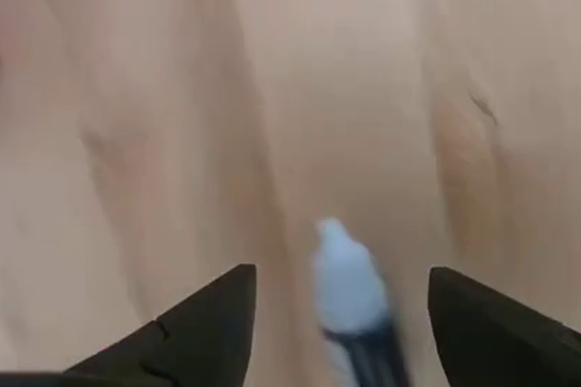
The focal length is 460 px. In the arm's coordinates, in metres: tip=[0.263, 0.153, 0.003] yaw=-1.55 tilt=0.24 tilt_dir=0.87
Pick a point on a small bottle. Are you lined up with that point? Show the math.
Small bottle: pixel (357, 318)
Where the gripper would land: (355, 270)
Offset right in the image: about 0.001 m
Offset up in the image: about -0.012 m
Image right, in the arm's axes = (cos(yaw), sin(yaw)) = (cos(-1.55), sin(-1.55)) = (0.021, -1.000)
Image up, in the arm's axes = (-sin(yaw), cos(yaw)) = (1.000, 0.021)
Move = offset right * image right + offset up * image up = 0.001 * (0.021, -1.000) + (-0.012) * (1.000, 0.021) = (-0.012, -0.001) m
Goal = tip + move = (0.263, 0.153) + (-0.012, -0.001) = (0.251, 0.152) m
Length of the move = sqrt((-0.012)^2 + (-0.001)^2) = 0.012 m
Lined up (within 0.02 m)? 0.012 < 0.02, so yes
